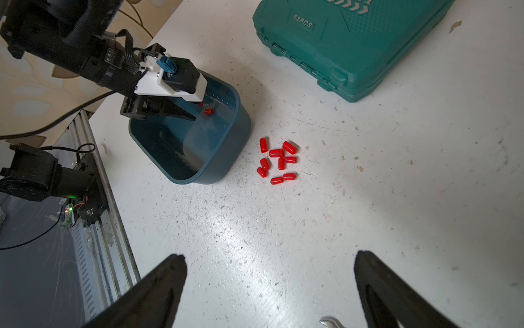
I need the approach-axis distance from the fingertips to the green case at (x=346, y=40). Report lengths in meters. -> 0.219 meters.
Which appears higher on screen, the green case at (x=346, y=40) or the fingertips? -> The green case at (x=346, y=40).
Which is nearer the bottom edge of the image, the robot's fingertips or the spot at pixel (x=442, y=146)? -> The robot's fingertips.
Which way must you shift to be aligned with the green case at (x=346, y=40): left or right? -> Right.
